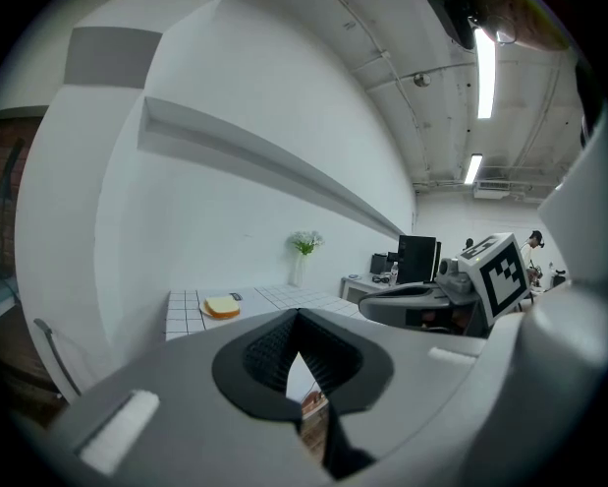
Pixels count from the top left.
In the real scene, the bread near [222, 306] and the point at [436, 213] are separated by 525 cm, point to point.
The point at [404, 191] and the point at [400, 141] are 96 cm apart.
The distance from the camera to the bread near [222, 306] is 49 cm.
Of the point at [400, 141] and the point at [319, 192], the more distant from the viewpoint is the point at [400, 141].
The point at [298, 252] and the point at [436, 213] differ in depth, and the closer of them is the point at [298, 252].
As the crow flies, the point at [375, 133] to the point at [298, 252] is 169 cm.
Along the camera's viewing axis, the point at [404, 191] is 251 cm out.
